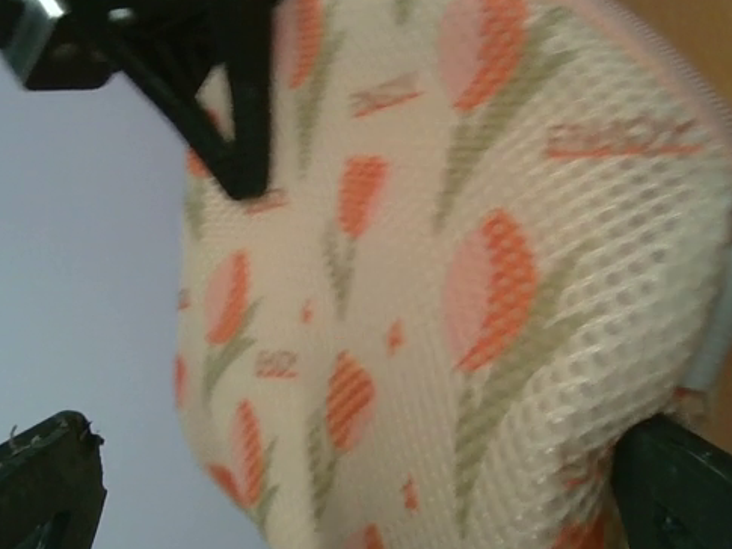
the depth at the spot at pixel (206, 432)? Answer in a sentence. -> The distance between the lens and the spot at pixel (206, 432) is 0.203 meters.
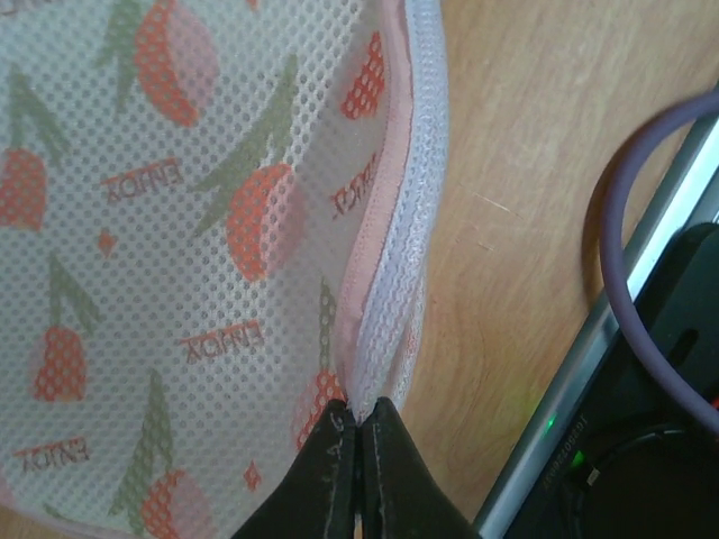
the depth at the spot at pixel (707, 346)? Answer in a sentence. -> The distance between the lens and the spot at pixel (707, 346) is 0.155 meters.
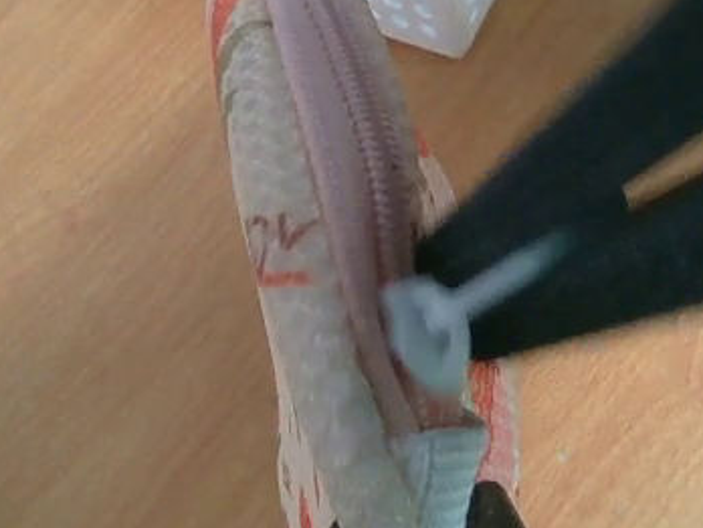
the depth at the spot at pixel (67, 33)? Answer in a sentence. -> The distance between the lens and the spot at pixel (67, 33) is 0.438 meters.
